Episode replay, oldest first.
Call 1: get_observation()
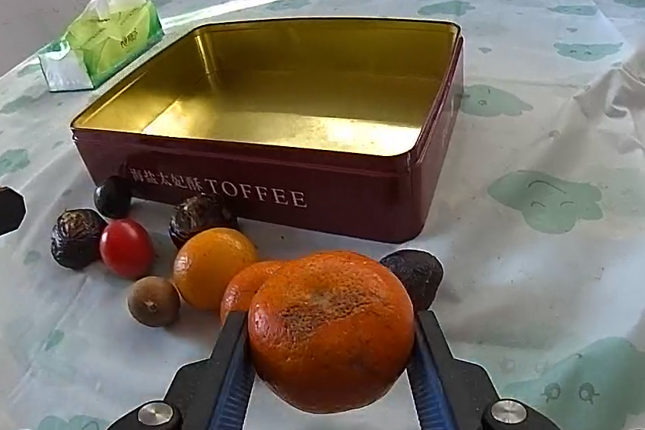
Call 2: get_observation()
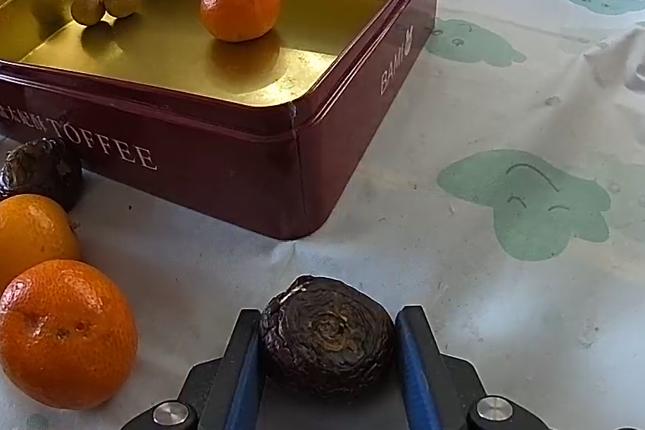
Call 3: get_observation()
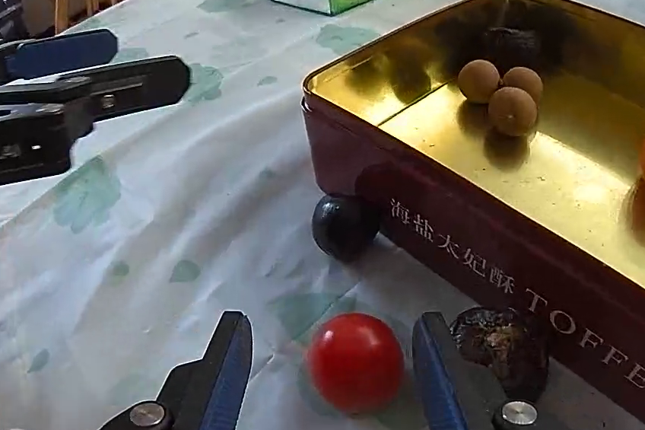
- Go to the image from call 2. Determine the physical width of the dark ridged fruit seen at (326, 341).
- 1.3in, roughly.
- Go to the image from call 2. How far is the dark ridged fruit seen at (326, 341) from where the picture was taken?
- The dark ridged fruit seen at (326, 341) sits about 4.2in away.
